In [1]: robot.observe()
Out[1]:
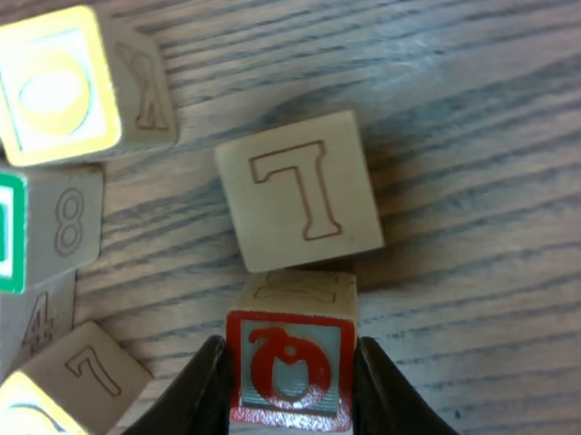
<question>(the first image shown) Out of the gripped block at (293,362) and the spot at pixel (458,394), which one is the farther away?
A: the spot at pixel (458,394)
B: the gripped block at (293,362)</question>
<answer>A: the spot at pixel (458,394)</answer>
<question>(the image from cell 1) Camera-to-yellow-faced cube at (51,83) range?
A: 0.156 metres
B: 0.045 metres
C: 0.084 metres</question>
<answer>C: 0.084 metres</answer>
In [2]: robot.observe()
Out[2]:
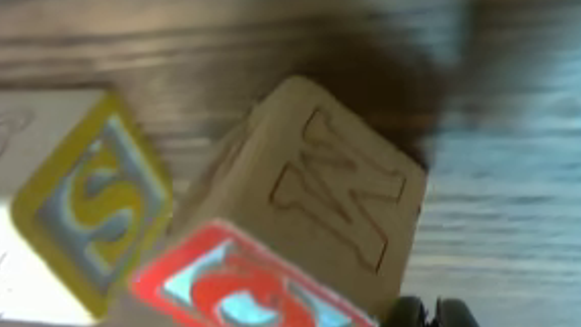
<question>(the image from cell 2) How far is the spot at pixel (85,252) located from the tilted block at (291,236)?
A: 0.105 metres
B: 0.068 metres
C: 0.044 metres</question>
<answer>C: 0.044 metres</answer>
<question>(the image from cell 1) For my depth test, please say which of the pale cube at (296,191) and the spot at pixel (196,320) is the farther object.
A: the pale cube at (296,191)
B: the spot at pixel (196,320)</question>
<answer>B: the spot at pixel (196,320)</answer>
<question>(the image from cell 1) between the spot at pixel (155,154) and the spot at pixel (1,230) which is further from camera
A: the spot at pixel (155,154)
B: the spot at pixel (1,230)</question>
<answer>A: the spot at pixel (155,154)</answer>
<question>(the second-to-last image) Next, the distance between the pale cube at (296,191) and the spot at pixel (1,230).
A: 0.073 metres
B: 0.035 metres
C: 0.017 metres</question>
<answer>A: 0.073 metres</answer>
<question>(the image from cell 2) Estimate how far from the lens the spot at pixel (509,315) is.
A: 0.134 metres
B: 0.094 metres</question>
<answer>A: 0.134 metres</answer>
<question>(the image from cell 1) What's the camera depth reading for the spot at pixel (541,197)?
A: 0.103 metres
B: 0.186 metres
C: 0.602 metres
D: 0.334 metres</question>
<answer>A: 0.103 metres</answer>
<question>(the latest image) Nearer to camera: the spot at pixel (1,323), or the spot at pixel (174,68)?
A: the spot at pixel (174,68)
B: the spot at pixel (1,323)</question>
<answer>A: the spot at pixel (174,68)</answer>
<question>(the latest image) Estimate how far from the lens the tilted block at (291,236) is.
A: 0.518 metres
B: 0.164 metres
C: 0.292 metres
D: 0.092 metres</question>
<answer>D: 0.092 metres</answer>
